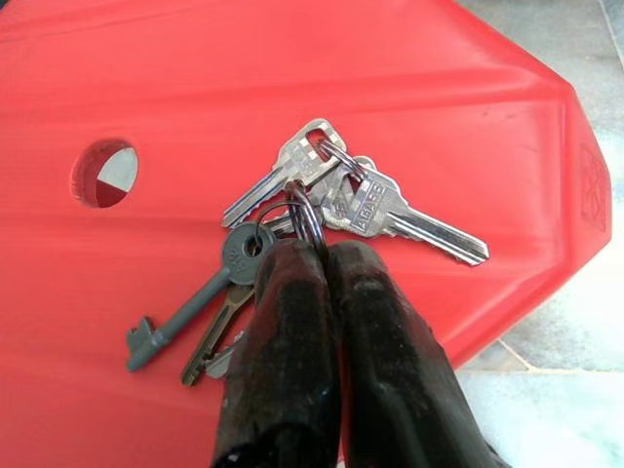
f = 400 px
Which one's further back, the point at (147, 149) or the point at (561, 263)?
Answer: The point at (147, 149).
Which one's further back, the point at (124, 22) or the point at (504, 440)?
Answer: The point at (504, 440).
